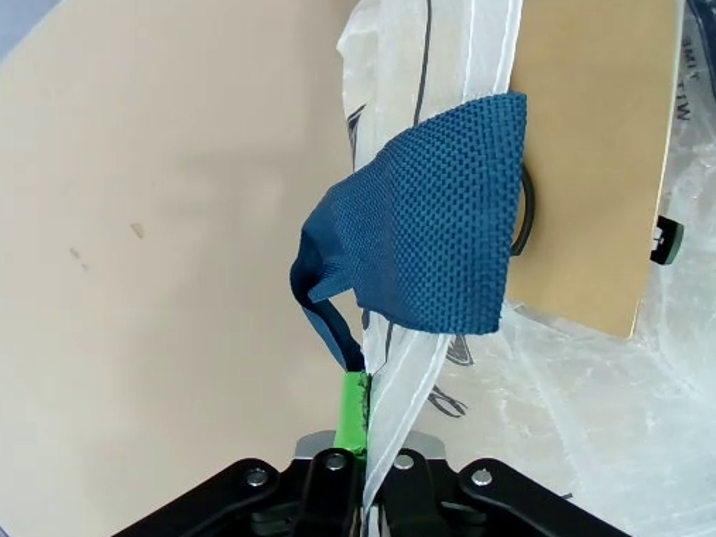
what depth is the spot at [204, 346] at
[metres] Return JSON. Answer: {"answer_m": 0.376}
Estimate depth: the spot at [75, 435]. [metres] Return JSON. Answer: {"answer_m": 0.387}
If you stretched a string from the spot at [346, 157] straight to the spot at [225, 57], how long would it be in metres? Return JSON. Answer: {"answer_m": 0.114}
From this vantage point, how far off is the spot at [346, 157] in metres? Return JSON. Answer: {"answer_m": 0.350}
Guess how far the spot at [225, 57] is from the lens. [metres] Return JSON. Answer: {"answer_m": 0.333}
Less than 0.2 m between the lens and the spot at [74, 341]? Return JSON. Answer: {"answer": false}
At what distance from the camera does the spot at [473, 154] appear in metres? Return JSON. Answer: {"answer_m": 0.082}
